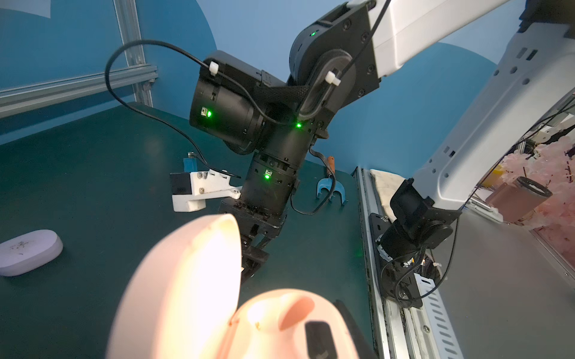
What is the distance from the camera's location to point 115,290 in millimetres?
253

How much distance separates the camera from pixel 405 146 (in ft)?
1.89

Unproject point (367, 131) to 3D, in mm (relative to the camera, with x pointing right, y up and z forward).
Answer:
(241, 179, 573)

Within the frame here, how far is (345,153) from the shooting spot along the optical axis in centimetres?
62.2

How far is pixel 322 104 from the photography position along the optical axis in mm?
181

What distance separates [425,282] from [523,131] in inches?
10.64

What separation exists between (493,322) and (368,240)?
0.24 metres

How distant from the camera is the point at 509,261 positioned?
1.594 ft

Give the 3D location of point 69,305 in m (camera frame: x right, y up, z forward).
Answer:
(-0.246, -0.113, 0.231)

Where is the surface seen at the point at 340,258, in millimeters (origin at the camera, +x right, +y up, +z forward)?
(106, -103, 373)

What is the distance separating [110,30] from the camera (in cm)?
50.8

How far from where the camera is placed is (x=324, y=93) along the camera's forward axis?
17.5 centimetres

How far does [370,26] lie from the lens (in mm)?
166

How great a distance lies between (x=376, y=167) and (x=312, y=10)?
1.380ft

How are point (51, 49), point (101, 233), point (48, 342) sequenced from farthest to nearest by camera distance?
point (51, 49) > point (101, 233) > point (48, 342)

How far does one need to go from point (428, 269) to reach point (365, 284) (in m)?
0.17

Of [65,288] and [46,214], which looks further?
[46,214]

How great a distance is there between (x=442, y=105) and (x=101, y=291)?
0.74 metres

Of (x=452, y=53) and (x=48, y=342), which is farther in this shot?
(x=452, y=53)

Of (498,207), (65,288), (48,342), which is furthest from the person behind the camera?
(498,207)

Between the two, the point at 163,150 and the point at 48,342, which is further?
the point at 163,150

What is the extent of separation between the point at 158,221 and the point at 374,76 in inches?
14.00

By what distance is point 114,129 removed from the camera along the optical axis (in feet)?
1.60
